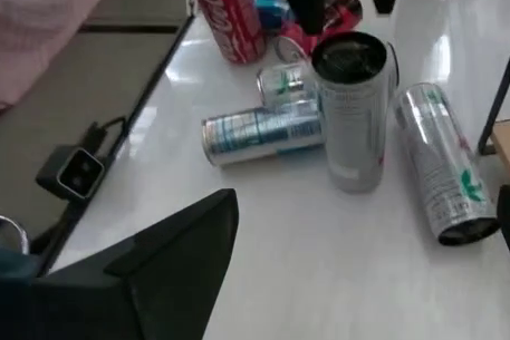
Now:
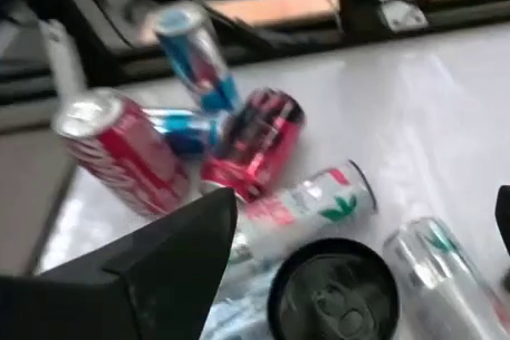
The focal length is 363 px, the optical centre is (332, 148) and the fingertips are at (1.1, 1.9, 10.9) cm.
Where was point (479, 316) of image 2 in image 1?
[447, 138]
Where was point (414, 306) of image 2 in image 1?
[406, 133]
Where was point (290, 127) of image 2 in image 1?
[350, 17]
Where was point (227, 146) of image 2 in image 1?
[300, 18]
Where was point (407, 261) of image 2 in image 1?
[409, 105]
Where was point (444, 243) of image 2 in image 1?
[437, 98]
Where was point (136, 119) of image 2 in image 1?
out of view
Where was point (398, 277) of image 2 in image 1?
[400, 116]
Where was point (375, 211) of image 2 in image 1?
[397, 85]
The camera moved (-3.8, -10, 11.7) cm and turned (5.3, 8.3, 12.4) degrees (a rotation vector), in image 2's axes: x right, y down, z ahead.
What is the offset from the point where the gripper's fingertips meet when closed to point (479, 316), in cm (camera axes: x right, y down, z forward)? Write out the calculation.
Same point in image 1: (447, 138)
Lens distortion: small
Corrected for the turn = (447, 138) rotated by (-5.3, -8.3, -12.4) degrees = (391, 153)
Parallax in y = 153 − 316 = -163 px
Pixels from centre = 153 − 148 = 5 px
Depth = (focal length × move down − pixels from centre × move ahead) / parallax = (363 × (-10) − 5 × 11.7) / (-163) = (-3630 − 58.5) / (-163) = -3688.5 / (-163) = 22.6 cm
Right of the camera = (x − centre x) × depth / focal length = (479 − 332) × 22.6 / 363 = 9.2 cm
Down from the camera = (y − centre y) × depth / focal length = (316 − 148) × 22.6 / 363 = 10.5 cm
From the fingertips = (right, down, depth) − fingertips = (9.2, 10.5, 22.6) − (1.1, 1.9, 10.9) = (8.1, 8.6, 11.7) cm
Is that point where the fingertips would close? no
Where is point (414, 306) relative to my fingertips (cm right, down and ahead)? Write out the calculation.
Same point in image 1: (406, 133)
Lens distortion: small
Corrected for the turn = (406, 133) rotated by (-5.3, -8.3, -12.4) degrees = (352, 157)
Parallax in y = 157 − 306 = -149 px
Pixels from centre = 157 − 148 = 9 px
Depth = (focal length × move down − pixels from centre × move ahead) / parallax = (363 × (-10) − 9 × 11.7) / (-149) = (-3630 − 105.3) / (-149) = -3735.3 / (-149) = 25.1 cm
Right of the camera = (x − centre x) × depth / focal length = (414 − 332) × 25.1 / 363 = 5.7 cm
Down from the camera = (y − centre y) × depth / focal length = (306 − 148) × 25.1 / 363 = 10.9 cm
From the fingertips = (right, down, depth) − fingertips = (5.7, 10.9, 25.1) − (1.1, 1.9, 10.9) = (4.6, 9.0, 14.2) cm
Is that point where the fingertips would close? no
